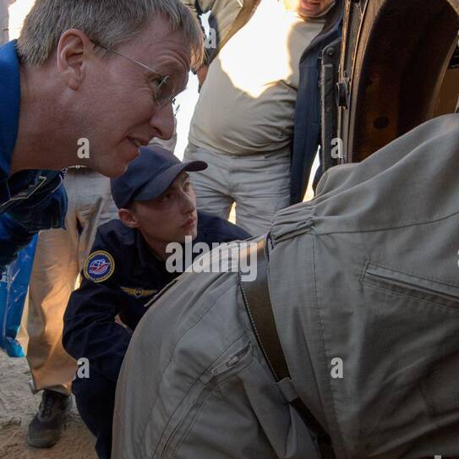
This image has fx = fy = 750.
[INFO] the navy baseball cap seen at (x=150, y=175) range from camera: 5.1 ft.
